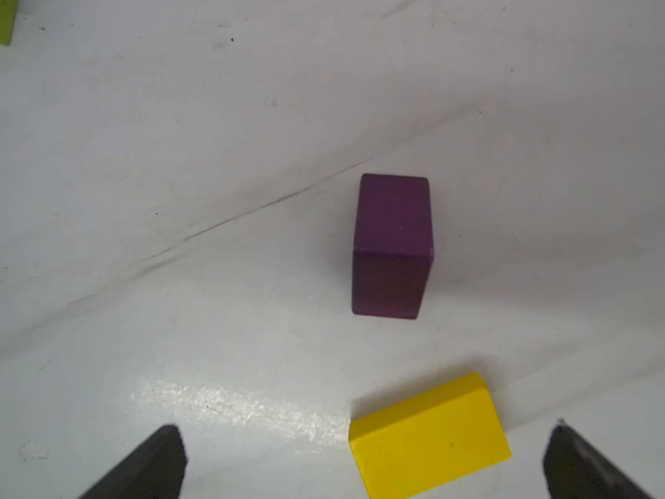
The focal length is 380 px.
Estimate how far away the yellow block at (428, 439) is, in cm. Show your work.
True size ≈ 5.9 cm
Endpoints: (358, 467), (496, 413)
Size in pixels = √((496 - 358)² + (467 - 413)²) = 148 px
Depth = focal length × true size / size in pixels = 380 × 5.9 / 148 = 15.1 cm
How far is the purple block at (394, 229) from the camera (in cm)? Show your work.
True size ≈ 5.6 cm
Endpoints: (389, 316), (398, 176)
Size in pixels = √((398 - 389)² + (316 - 176)²) = 140 px
Depth = focal length × true size / size in pixels = 380 × 5.6 / 140 = 15.2 cm
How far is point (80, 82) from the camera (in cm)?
16.7
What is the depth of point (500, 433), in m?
0.153
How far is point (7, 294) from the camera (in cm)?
17.3
